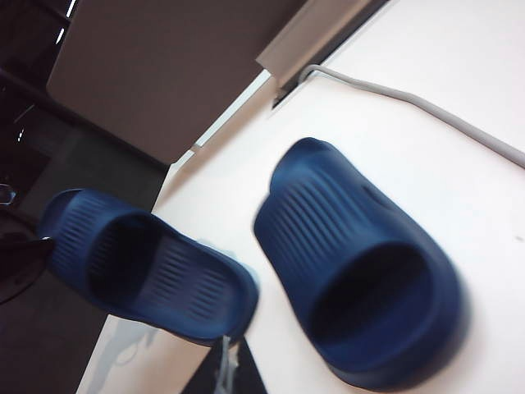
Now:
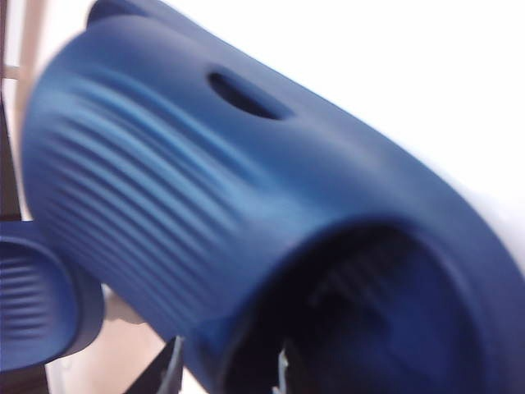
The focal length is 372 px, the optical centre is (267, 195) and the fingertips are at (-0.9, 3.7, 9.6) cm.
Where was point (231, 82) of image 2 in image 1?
[371, 192]
